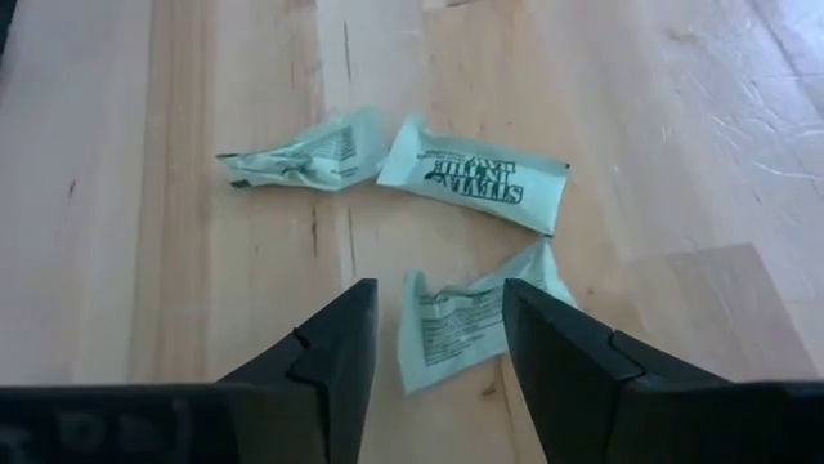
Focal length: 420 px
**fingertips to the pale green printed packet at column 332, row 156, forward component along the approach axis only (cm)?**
~4.9 centimeters

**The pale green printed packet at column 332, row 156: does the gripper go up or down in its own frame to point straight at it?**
up

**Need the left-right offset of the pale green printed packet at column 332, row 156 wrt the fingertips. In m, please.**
0.037 meters to the left

